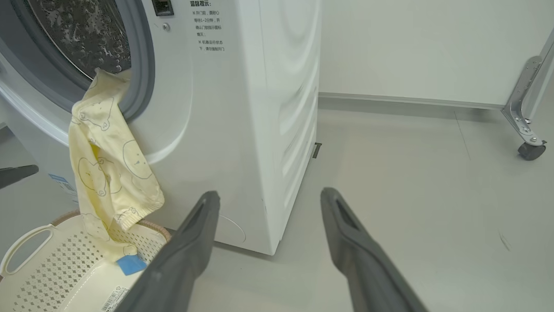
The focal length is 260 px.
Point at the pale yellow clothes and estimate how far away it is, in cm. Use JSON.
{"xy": [105, 169], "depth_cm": 46.2}
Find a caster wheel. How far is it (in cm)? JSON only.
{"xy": [530, 149], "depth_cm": 68.5}
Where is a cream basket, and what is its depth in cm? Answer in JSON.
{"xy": [43, 278], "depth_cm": 47.5}
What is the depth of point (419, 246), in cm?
54.1
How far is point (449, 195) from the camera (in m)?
0.634
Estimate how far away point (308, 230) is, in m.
0.593
